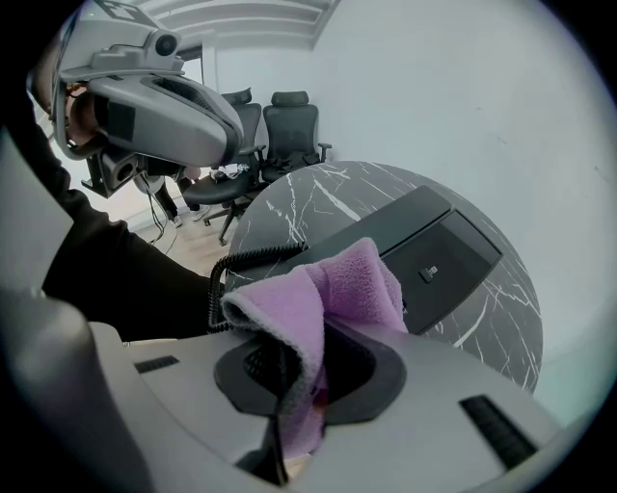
Relative to the camera, the black phone at pixel x=425, y=246 sits at a depth of 111 millimetres.
Seen from the camera, the spot at x=344, y=220 lies at a depth of 248 millimetres.
The spot at x=376, y=287 sits 96 millimetres from the camera.
The camera depth at the spot at x=315, y=269 is 118 millimetres.
Comparing the spot at x=346, y=195 and the spot at x=420, y=201, the smaller distance from the camera belongs to the spot at x=420, y=201.
distance from the black phone at pixel x=425, y=246 to the spot at x=420, y=201 is roughly 56 millimetres
From the look of it, the spot at x=407, y=139 is 553 millimetres from the camera.
